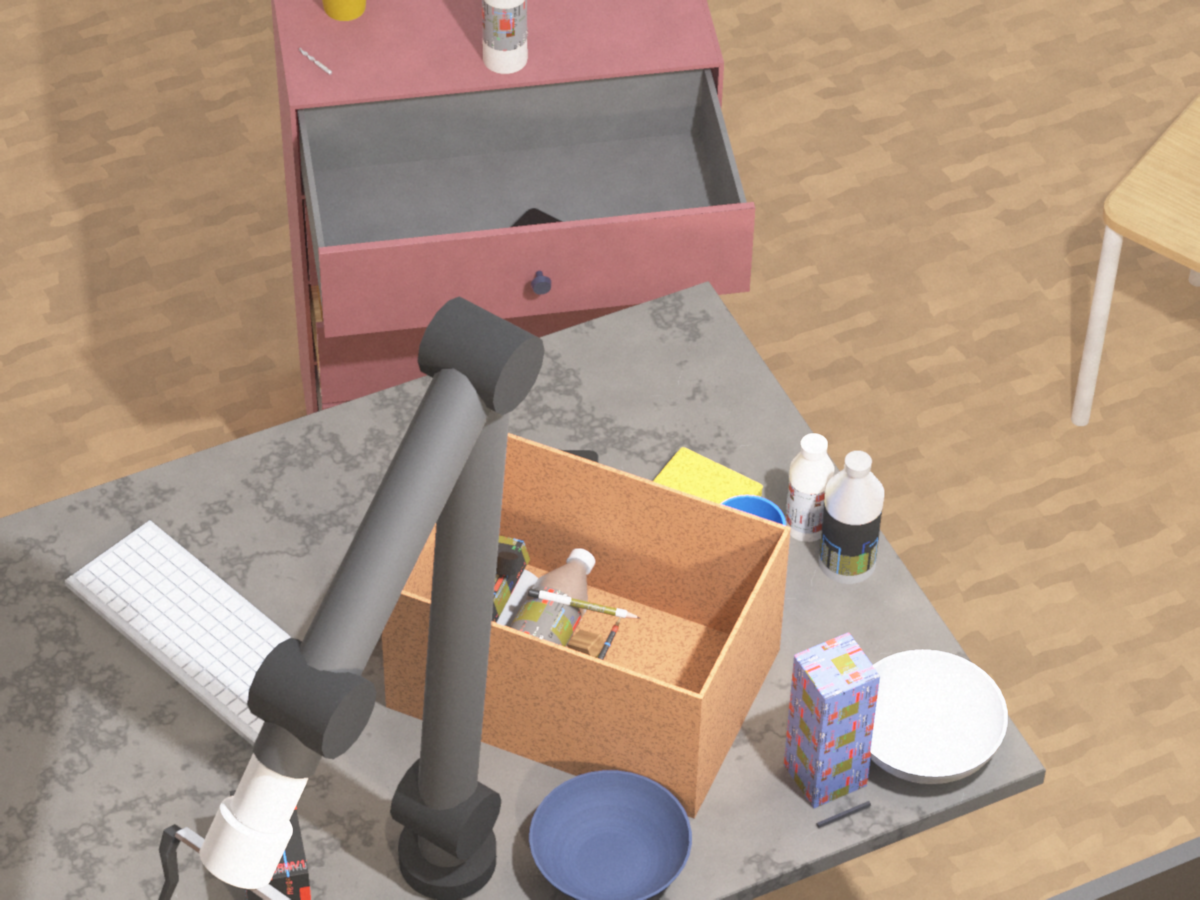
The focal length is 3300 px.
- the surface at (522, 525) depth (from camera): 385 centimeters
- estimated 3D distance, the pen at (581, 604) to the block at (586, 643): 5 centimeters
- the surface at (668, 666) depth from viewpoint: 381 centimeters
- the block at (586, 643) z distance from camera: 374 centimeters
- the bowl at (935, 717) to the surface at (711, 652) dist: 27 centimeters
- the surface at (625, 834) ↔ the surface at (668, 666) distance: 24 centimeters
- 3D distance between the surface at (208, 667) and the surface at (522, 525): 40 centimeters
